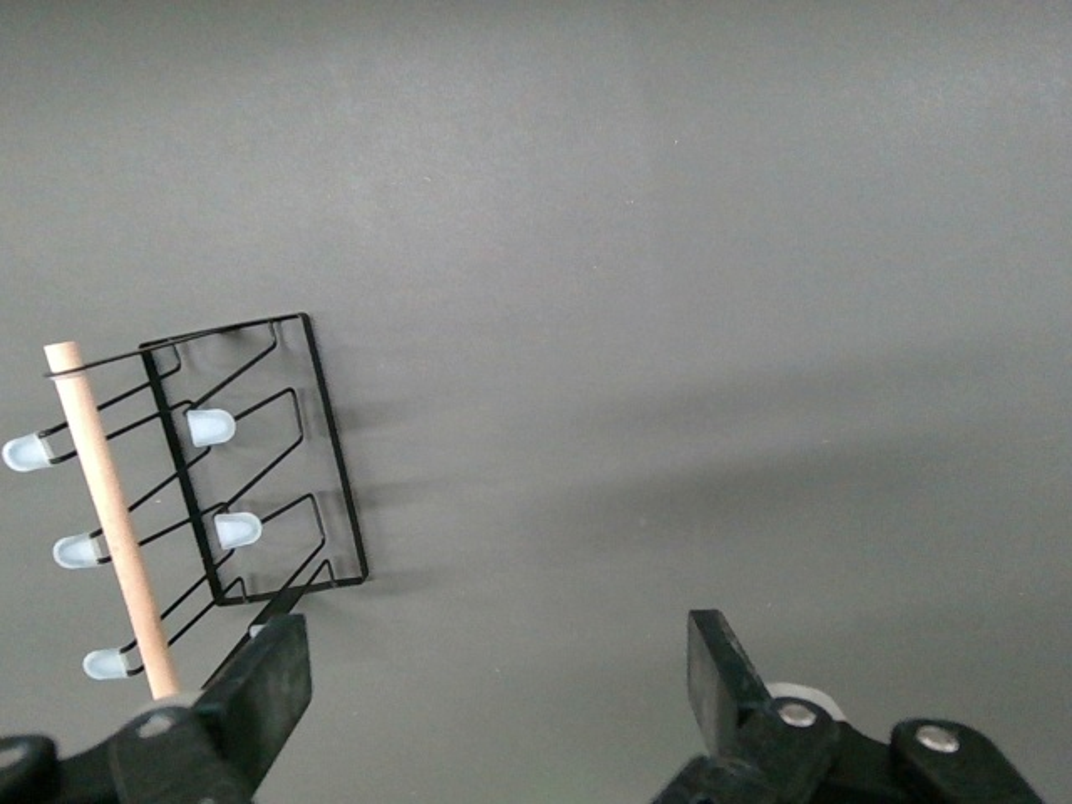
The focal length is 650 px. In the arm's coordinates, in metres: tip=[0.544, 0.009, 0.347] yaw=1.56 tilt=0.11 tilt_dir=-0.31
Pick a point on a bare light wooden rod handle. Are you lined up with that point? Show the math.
Bare light wooden rod handle: pixel (72, 386)
Where the gripper would land: (542, 404)
Offset right in the image ≈ -0.237 m
Offset up in the image ≈ 0.044 m
Image right, in the arm's axes = (cos(yaw), sin(yaw)) = (cos(1.56), sin(1.56)) = (0.011, 1.000)
Image up, in the arm's axes = (-sin(yaw), cos(yaw)) = (-1.000, 0.011)
Move = offset right × image right + offset up × image up = -0.237 × (0.011, 1.000) + 0.044 × (-1.000, 0.011) = (-0.047, -0.237) m
Goal = tip + move = (0.544, 0.009) + (-0.047, -0.237) = (0.497, -0.228) m
Length of the move = √((-0.047)² + (-0.237)²) = 0.242 m
Lined up (within 0.02 m)? 0.242 ≥ 0.02, so no
